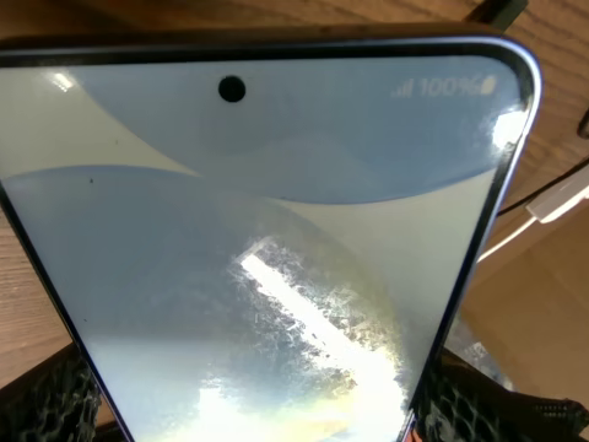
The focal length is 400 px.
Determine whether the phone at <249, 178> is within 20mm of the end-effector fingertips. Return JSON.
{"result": false}
